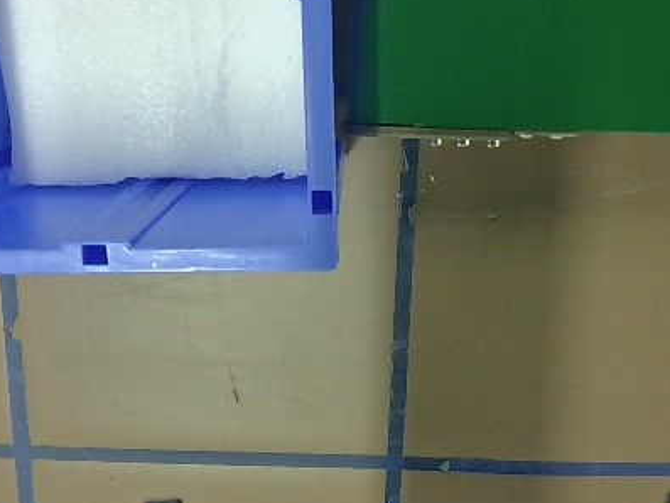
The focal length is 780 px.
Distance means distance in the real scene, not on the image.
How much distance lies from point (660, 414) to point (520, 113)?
0.242m

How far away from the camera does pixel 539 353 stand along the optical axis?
0.484m

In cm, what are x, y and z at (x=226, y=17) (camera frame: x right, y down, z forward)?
(-5.5, -11.9, 39.8)

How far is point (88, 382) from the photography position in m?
0.499

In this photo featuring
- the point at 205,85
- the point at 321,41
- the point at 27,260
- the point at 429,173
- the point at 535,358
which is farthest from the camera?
the point at 535,358

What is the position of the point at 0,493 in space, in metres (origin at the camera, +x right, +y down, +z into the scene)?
(-0.219, 0.159, 0.524)

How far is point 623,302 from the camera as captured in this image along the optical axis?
1.553 ft

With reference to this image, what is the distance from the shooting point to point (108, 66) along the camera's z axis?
406 millimetres

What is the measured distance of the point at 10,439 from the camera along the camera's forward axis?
51.2 cm

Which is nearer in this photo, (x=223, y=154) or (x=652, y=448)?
(x=223, y=154)

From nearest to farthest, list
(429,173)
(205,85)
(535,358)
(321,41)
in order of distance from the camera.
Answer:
(321,41) < (205,85) < (429,173) < (535,358)

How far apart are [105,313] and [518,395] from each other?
26.2 cm

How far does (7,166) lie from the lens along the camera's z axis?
42.8 cm

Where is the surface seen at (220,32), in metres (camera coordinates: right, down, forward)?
(-0.059, -0.112, 0.400)

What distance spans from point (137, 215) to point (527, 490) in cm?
31.4

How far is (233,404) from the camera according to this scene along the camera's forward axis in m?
0.500

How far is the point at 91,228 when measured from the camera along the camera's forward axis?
34.6 cm

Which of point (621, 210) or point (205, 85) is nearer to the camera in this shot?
point (205, 85)

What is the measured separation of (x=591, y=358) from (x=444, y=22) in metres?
0.240

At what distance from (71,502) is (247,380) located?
148 mm

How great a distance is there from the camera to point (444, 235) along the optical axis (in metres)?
0.464

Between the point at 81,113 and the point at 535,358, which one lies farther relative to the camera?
the point at 535,358

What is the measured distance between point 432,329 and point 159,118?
20.5cm
